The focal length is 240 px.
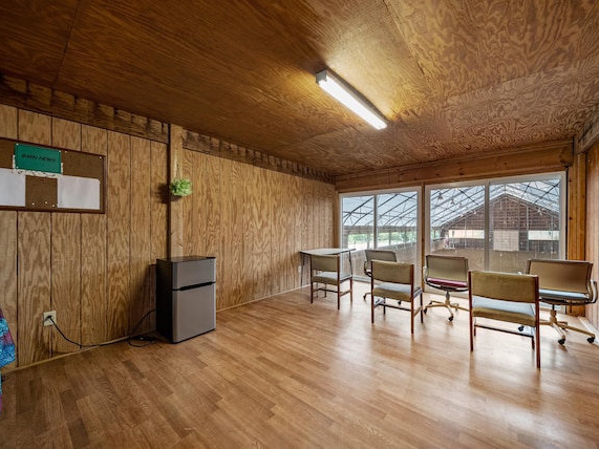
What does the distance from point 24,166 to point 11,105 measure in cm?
51

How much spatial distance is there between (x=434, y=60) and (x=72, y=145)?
3271mm

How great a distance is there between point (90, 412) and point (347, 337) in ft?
7.34

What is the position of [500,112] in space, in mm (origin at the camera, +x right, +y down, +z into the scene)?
(2166, -1200, 2623)

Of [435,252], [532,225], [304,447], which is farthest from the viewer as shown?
[435,252]

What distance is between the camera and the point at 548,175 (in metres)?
3.65

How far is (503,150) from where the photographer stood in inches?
151

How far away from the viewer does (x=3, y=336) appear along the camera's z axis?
1643 mm

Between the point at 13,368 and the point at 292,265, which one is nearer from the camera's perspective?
the point at 13,368

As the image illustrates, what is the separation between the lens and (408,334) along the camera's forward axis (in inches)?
111

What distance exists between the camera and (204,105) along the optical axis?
8.35ft

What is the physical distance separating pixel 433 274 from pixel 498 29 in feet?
9.05

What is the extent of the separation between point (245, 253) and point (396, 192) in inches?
132

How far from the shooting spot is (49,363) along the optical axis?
222 centimetres

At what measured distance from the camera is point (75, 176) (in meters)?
2.38

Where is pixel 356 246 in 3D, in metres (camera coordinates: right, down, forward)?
(1.35, 0.51, 5.80)

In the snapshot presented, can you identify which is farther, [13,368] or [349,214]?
[349,214]

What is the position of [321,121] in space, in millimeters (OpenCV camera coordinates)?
(262, -1217, 2882)

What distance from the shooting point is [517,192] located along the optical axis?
3.95 meters

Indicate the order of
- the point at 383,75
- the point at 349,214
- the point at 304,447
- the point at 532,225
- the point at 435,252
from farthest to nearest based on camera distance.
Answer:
the point at 349,214
the point at 435,252
the point at 532,225
the point at 383,75
the point at 304,447

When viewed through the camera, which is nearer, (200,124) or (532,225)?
(200,124)

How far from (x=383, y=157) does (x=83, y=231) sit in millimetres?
4325

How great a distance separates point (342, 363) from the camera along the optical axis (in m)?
2.24
